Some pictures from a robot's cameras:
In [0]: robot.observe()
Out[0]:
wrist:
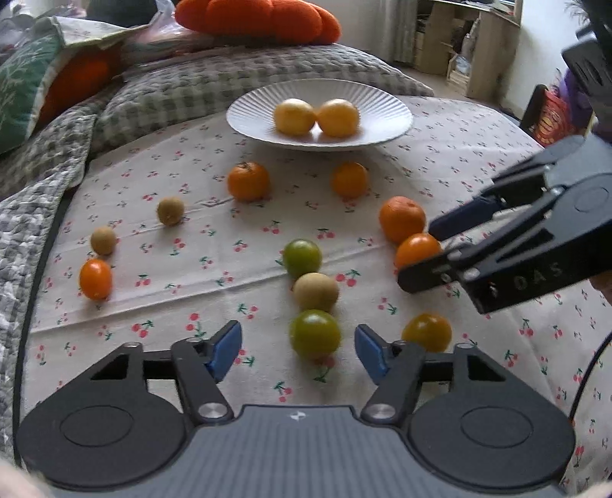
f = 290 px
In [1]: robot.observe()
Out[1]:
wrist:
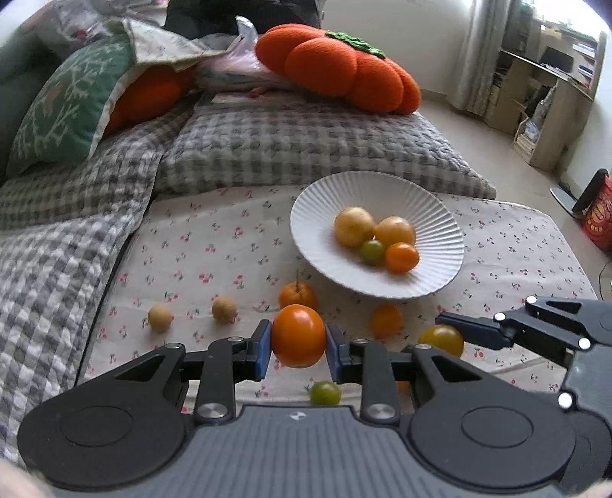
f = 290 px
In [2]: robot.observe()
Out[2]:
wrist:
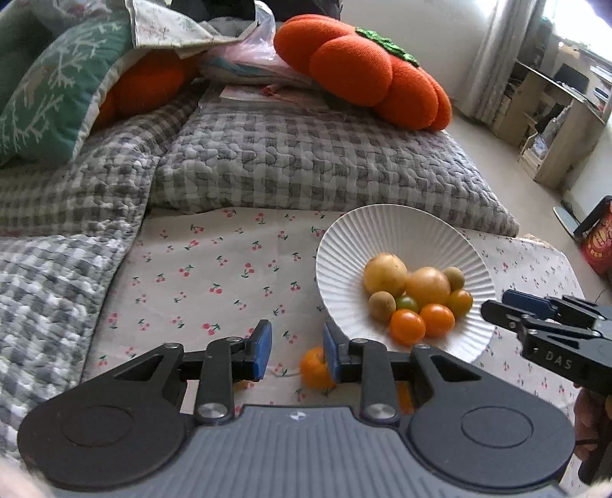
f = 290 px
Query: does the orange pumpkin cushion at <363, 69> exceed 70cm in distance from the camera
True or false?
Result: False.
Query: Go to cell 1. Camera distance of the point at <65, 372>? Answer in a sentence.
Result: The depth at the point at <65, 372> is 21cm.
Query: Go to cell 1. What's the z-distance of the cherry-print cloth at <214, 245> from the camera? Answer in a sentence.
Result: The estimated depth of the cherry-print cloth at <214, 245> from the camera is 36cm.
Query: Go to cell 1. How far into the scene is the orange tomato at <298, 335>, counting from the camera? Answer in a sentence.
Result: The distance from the camera to the orange tomato at <298, 335> comes out to 14cm.
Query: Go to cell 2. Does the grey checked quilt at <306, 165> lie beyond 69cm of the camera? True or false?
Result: False.
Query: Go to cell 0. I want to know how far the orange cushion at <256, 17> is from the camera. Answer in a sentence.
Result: Relative to the camera, the orange cushion at <256, 17> sits at a depth of 37cm.
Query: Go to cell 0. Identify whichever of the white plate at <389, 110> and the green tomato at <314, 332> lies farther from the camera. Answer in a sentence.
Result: Depth comparison of the white plate at <389, 110> and the green tomato at <314, 332>: the farther is the white plate.
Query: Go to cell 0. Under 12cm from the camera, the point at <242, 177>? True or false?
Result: False.
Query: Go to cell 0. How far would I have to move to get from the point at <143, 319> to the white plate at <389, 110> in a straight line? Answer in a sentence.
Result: A straight line from the point at <143, 319> to the white plate at <389, 110> would be 34cm long.
